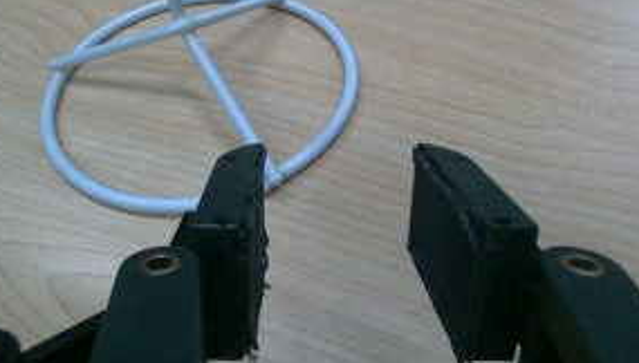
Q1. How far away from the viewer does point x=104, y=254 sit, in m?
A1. Approximately 0.162m

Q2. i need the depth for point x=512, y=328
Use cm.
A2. Approximately 7.8cm

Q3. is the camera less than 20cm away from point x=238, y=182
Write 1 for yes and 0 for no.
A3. 1

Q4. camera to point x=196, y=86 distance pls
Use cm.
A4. Approximately 21.1cm

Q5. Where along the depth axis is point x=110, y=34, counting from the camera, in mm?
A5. Approximately 235mm

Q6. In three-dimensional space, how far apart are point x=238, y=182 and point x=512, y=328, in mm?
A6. Approximately 50mm

